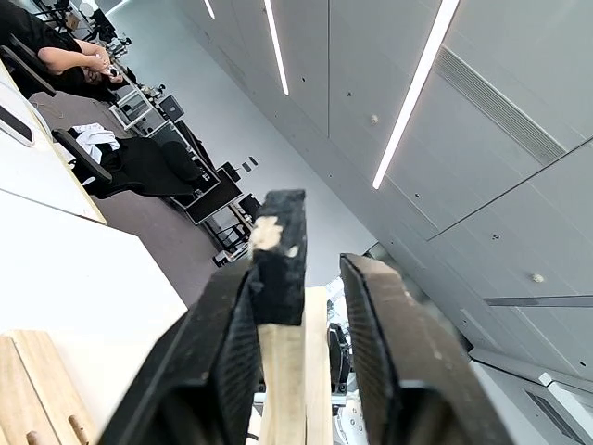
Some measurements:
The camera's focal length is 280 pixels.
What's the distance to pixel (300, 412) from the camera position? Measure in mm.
around 97mm
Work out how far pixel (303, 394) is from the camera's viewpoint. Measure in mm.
around 96mm
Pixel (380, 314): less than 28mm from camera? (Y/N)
N
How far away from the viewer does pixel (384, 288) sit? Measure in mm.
around 71mm
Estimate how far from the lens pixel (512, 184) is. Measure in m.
around 2.278m
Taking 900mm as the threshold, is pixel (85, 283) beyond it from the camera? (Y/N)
N
